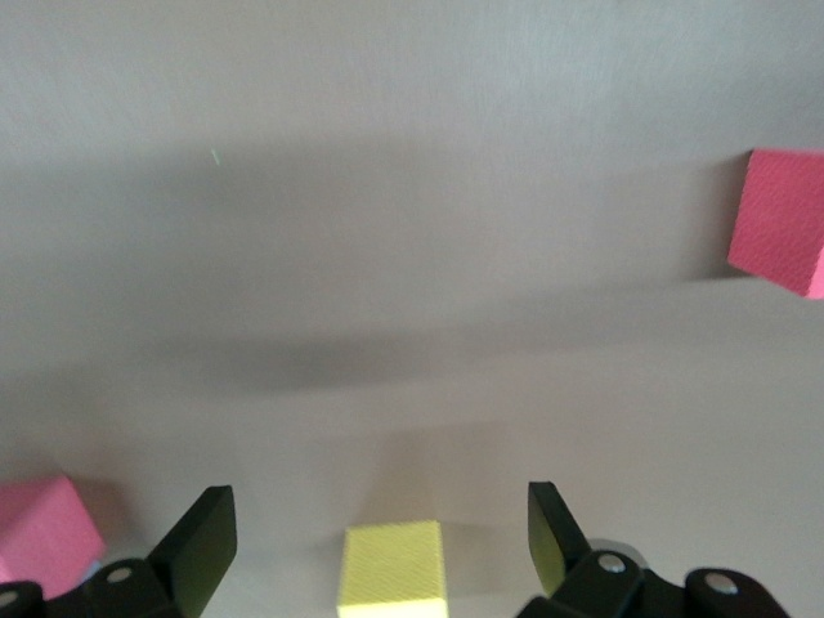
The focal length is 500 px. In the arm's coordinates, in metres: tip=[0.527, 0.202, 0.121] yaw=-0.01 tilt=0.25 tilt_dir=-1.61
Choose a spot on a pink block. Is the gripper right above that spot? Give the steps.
Pink block: pixel (779, 225)
Where the gripper would land: (394, 337)
Gap right in the image ≈ 0.184 m
Gap up in the image ≈ 0.068 m
Image right, in the arm's axes = (cos(yaw), sin(yaw)) = (cos(-0.01), sin(-0.01)) = (1.000, -0.010)
Image up, in the arm's axes = (-sin(yaw), cos(yaw)) = (0.010, 1.000)
Move = gap right × image right + gap up × image up = 0.184 × (1.000, -0.010) + 0.068 × (0.010, 1.000) = (0.185, 0.066) m
New position = tip + move = (0.527, 0.202) + (0.185, 0.066) = (0.712, 0.268) m
Distance to move = √(0.185² + 0.066²) = 0.196 m
Lined up (within 0.02 m)? 0.196 ≥ 0.02, so no
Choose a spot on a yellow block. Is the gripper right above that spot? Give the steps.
Yellow block: pixel (393, 560)
Where the gripper would land: (394, 337)
Gap right in the image ≈ -0.003 m
Gap up in the image ≈ -0.134 m
Image right, in the arm's axes = (cos(yaw), sin(yaw)) = (cos(-0.01), sin(-0.01)) = (1.000, -0.010)
Image up, in the arm's axes = (-sin(yaw), cos(yaw)) = (0.010, 1.000)
Move = gap right × image right + gap up × image up = -0.003 × (1.000, -0.010) + (-0.134) × (0.010, 1.000) = (-0.004, -0.134) m
New position = tip + move = (0.527, 0.202) + (-0.004, -0.134) = (0.523, 0.068) m
Distance to move = √((-0.004)² + (-0.134)²) = 0.134 m
Lined up (within 0.02 m)? 0.134 ≥ 0.02, so no
